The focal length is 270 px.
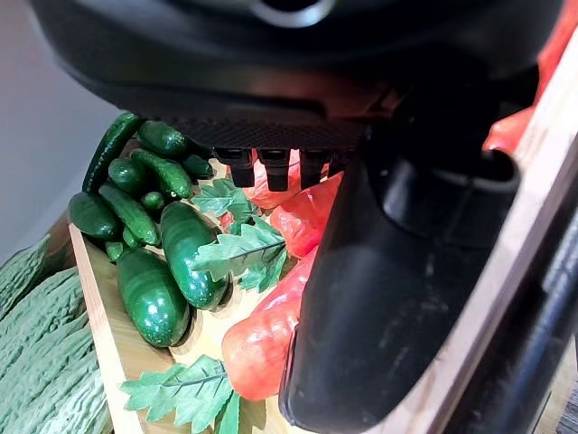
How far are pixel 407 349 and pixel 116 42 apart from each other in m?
0.079

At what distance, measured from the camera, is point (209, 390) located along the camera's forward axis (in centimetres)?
15.0

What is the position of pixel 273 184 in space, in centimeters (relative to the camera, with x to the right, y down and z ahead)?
(-1.8, -2.6, 16.4)

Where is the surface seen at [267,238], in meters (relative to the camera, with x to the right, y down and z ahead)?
(-0.023, 0.007, 0.181)

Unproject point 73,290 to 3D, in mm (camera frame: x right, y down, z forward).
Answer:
(-264, 72, 316)

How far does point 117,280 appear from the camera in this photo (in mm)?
268

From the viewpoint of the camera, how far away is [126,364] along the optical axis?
0.615 ft

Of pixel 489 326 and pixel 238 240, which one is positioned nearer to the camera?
pixel 489 326

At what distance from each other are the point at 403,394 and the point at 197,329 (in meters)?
0.197

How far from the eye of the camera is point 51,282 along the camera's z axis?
0.346 metres

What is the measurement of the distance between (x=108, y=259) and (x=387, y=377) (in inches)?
15.00

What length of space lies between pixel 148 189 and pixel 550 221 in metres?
0.409

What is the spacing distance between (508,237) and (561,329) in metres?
0.024

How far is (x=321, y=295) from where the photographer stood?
0.215ft

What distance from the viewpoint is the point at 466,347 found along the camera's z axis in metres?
0.068

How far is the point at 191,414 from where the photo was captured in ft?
0.481

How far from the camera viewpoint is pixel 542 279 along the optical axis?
67mm

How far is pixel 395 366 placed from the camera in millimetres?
66

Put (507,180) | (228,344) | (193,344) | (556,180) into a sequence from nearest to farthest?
1. (507,180)
2. (556,180)
3. (228,344)
4. (193,344)

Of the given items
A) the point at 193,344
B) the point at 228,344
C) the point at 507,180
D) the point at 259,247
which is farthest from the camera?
the point at 193,344

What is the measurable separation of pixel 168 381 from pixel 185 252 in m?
0.103

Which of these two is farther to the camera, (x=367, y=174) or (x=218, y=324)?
(x=218, y=324)

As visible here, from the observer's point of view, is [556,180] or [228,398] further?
[228,398]
